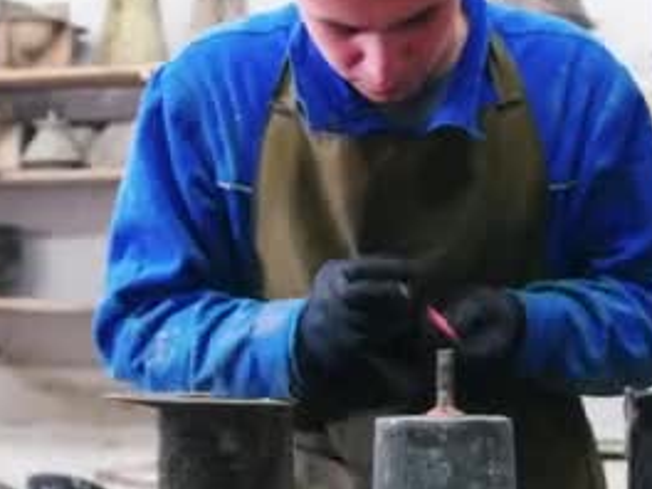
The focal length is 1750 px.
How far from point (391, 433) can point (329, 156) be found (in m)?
0.38

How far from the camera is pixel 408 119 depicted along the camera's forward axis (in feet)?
5.51

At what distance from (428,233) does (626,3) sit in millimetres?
3257

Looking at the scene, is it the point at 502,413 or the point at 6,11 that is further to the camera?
the point at 6,11

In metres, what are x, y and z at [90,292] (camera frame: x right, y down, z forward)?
(-0.72, 0.15, 5.41)

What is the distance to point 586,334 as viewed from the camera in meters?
1.65

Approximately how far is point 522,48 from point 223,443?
60cm

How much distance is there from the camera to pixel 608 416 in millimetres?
4795

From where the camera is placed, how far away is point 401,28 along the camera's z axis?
1549mm

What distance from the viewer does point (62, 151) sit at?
16.6 feet

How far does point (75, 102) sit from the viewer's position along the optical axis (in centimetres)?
538

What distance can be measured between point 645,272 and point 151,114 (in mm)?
530

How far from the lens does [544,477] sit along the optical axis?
1765 mm

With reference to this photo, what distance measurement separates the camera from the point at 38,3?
5500 millimetres

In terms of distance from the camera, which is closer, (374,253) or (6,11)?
(374,253)

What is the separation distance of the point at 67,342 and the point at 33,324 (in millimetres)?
132

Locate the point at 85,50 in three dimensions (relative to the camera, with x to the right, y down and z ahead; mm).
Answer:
(-729, -588, 5392)

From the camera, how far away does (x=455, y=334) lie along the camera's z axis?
155cm

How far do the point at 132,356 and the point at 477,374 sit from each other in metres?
0.35

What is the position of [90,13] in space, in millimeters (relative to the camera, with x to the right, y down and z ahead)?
(-723, -710, 5461)

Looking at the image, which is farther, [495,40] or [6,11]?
[6,11]
